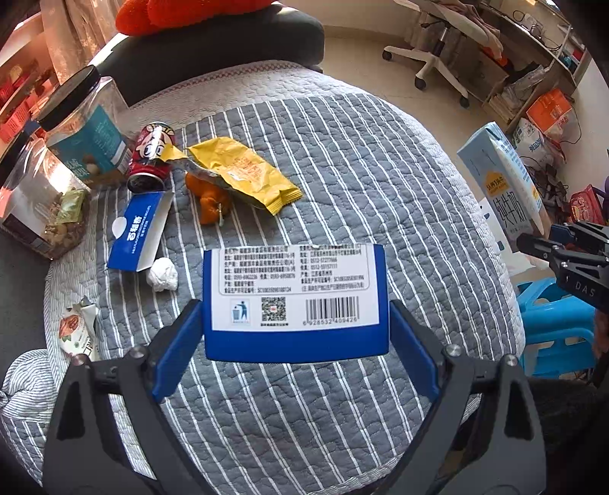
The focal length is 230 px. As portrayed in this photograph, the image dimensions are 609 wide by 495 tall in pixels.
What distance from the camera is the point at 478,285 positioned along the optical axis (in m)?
0.226

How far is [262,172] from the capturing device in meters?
0.248

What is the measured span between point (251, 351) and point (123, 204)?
0.845 ft

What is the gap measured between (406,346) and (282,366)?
0.451 feet

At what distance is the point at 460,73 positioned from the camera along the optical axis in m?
1.043

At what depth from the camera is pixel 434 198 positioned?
0.269 metres

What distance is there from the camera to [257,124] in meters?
0.287

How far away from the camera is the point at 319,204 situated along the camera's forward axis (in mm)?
257

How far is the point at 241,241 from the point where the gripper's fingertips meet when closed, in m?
0.121

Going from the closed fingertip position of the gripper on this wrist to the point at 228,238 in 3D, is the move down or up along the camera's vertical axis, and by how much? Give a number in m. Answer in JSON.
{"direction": "up", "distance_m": 0.036}

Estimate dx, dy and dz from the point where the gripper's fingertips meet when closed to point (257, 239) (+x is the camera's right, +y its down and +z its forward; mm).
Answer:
(-38, -35, 107)

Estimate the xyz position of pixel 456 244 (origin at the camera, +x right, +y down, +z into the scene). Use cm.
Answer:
(20.9, 0.7, 24.9)

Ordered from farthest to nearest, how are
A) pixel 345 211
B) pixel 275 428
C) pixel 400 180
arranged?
pixel 400 180, pixel 345 211, pixel 275 428

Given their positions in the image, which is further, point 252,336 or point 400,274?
point 400,274

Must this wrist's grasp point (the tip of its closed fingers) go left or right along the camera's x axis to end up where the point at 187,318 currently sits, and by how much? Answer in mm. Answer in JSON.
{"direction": "left", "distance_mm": 48}

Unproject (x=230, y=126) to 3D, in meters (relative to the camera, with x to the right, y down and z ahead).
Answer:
(-0.085, -0.152, 0.283)

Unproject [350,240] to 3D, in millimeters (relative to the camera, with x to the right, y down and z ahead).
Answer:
(59, 1, 240)

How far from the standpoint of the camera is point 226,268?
108mm

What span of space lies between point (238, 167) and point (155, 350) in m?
0.214

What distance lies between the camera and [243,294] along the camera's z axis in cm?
10.5

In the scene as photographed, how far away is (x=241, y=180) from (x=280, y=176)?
4.6cm

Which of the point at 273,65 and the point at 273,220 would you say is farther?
the point at 273,65

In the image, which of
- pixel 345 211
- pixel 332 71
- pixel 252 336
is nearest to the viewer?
pixel 252 336

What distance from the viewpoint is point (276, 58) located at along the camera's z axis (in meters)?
0.363

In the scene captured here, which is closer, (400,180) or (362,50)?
(400,180)

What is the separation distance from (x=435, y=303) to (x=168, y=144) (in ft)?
1.116

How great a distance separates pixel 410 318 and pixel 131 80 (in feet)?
1.727
